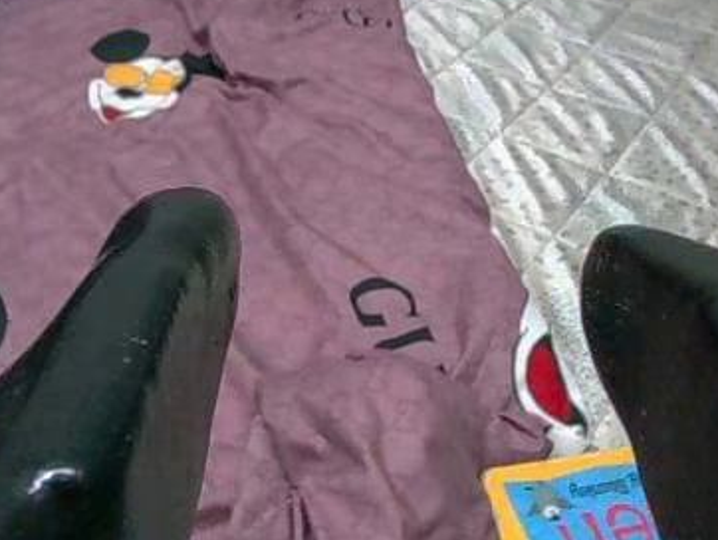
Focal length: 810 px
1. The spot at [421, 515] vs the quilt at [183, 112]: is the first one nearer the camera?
Yes
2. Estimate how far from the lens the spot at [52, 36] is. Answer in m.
0.759 m
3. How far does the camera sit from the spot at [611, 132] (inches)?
27.3 in
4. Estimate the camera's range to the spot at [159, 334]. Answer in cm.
7.0 cm
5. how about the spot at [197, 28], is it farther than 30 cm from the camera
Yes
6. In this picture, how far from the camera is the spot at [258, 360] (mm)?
491 mm
